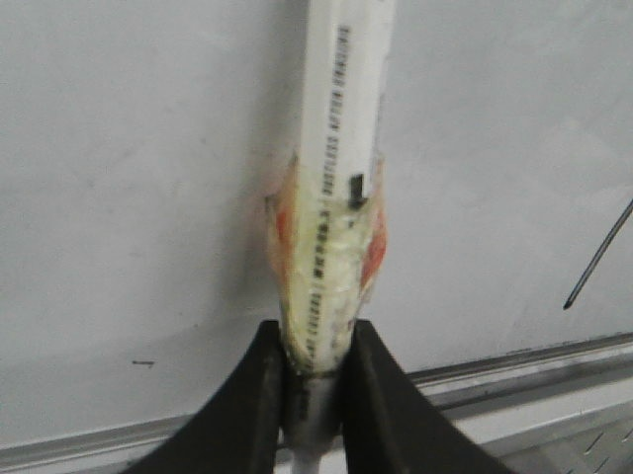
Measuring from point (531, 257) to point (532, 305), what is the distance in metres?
0.028

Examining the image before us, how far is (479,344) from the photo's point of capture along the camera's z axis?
18.6 cm

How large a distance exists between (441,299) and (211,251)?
0.270 feet

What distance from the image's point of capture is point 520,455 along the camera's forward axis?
284 millimetres

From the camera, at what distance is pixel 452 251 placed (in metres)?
0.149

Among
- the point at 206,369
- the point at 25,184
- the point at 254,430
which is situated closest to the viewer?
the point at 254,430

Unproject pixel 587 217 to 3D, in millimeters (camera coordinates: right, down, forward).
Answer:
(91, 0, 166)

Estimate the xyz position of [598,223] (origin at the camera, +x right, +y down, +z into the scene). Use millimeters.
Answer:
(98, 2, 170)

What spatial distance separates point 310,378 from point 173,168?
2.03 inches

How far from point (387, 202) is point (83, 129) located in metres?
0.073

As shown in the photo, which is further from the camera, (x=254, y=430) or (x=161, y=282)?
(x=161, y=282)

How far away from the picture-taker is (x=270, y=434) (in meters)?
0.076

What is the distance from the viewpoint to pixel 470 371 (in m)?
0.193

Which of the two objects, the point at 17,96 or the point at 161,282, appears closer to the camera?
the point at 17,96

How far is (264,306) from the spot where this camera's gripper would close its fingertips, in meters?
0.023

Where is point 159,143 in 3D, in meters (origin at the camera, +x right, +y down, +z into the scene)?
(-0.031, -0.015, 0.097)

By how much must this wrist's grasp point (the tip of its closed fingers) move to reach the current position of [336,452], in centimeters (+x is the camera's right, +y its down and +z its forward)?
(0.7, 4.7, 5.1)

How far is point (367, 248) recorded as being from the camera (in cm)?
9.7

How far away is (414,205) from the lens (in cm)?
13.3

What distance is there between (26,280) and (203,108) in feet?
0.172

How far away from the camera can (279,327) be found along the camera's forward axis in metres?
0.107

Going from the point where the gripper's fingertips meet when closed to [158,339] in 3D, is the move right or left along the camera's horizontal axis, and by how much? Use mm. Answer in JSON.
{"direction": "left", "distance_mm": 40}

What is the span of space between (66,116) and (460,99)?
86 mm

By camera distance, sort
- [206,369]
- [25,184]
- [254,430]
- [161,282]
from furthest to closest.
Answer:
[206,369]
[161,282]
[25,184]
[254,430]

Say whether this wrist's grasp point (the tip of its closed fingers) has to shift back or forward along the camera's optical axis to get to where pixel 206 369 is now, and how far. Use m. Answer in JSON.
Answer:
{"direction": "forward", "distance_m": 0.022}

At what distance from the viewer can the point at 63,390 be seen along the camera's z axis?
0.123 m

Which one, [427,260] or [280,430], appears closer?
[280,430]
